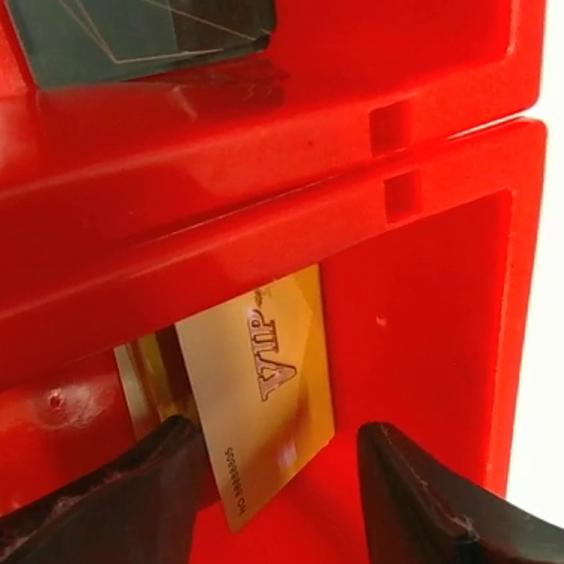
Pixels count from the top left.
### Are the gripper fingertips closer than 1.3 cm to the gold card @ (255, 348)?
No.

